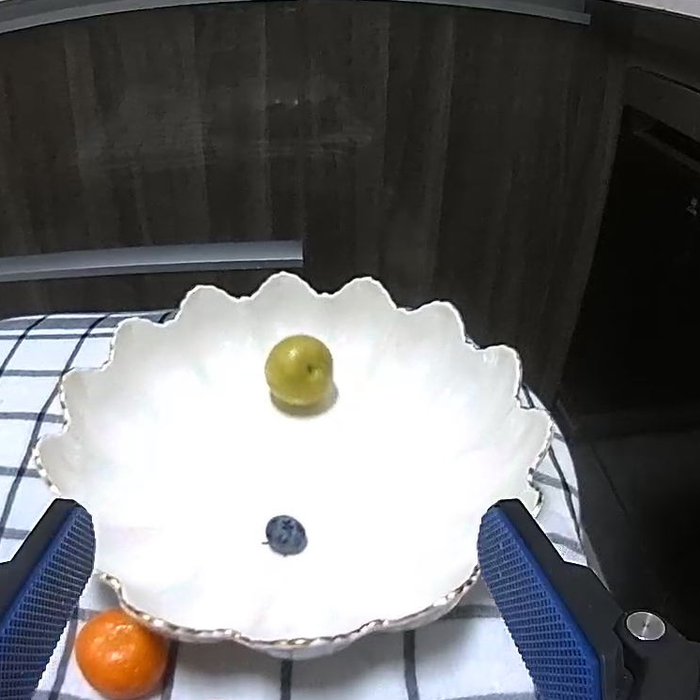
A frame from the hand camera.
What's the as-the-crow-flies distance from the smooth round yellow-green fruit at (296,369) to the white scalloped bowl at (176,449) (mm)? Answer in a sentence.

A string stretched from the smooth round yellow-green fruit at (296,369) to the white scalloped bowl at (176,449) would measure 96 mm.

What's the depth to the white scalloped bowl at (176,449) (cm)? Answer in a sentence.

The distance from the camera to the white scalloped bowl at (176,449) is 38 cm.

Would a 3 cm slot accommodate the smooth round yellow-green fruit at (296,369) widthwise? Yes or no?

no

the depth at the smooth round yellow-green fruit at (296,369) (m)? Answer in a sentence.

From where the picture was taken, the smooth round yellow-green fruit at (296,369) is about 0.38 m away.

